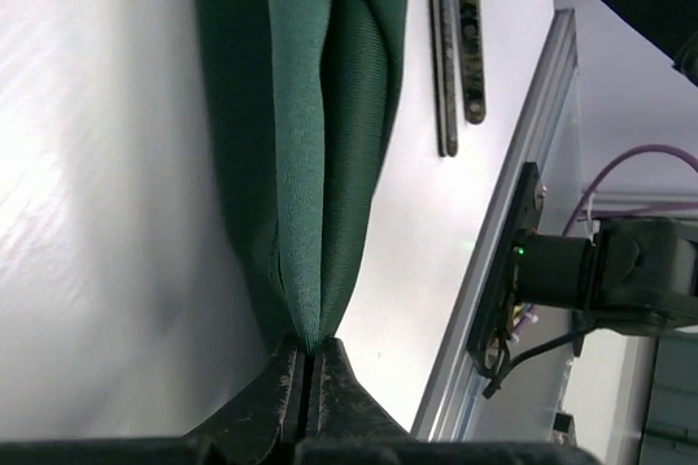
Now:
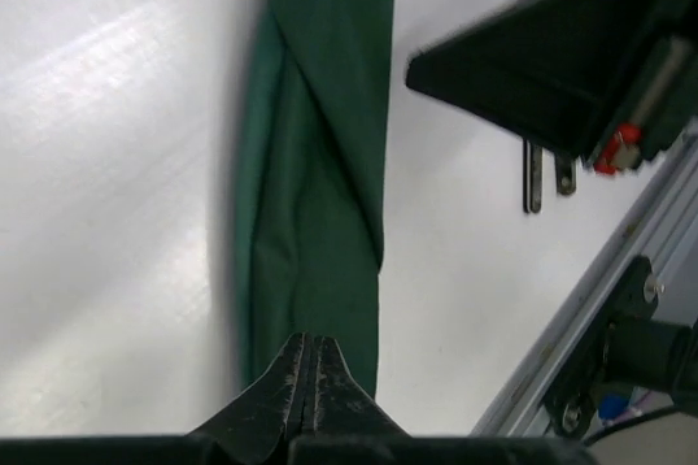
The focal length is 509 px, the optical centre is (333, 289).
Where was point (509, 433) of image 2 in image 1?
[445, 398]
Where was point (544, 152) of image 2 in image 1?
[455, 74]
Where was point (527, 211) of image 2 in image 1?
[442, 153]
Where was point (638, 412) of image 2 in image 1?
[534, 320]
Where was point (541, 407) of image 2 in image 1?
[466, 352]
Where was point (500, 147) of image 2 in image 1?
[412, 81]
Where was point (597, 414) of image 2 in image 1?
[506, 336]
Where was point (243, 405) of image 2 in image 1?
on the gripper
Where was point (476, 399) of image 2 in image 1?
[416, 383]
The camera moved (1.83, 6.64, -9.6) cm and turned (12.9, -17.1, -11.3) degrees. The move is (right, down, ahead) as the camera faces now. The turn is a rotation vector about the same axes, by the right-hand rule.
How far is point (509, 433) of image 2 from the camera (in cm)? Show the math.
Same point in image 1: (445, 398)
Lens distortion: small
Corrected for the turn = (445, 398) rotated by (-12.9, 17.1, 11.3) degrees = (597, 591)
Parallax in y = 591 - 433 = 158 px
Pixels from centre = 591 - 289 = 302 px
Depth = (focal length * move down - pixels from centre * move ahead) / parallax = (509 * 6.64 - 302 * (-9.6)) / 158 = (3379.76 - (-2899.2)) / 158 = 6278.96 / 158 = 39.7 cm
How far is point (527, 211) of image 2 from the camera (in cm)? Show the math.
Same point in image 1: (442, 153)
Lens distortion: small
Corrected for the turn = (442, 153) rotated by (-12.9, 17.1, 11.3) degrees = (627, 303)
Parallax in x = 627 - 527 = 100 px
Pixels from centre = 627 - 333 = 294 px
Depth = (focal length * move right - pixels from centre * move ahead) / parallax = (509 * 1.83 - 294 * (-9.6)) / 100 = (931.47 - (-2822.4)) / 100 = 3753.87 / 100 = 37.5 cm
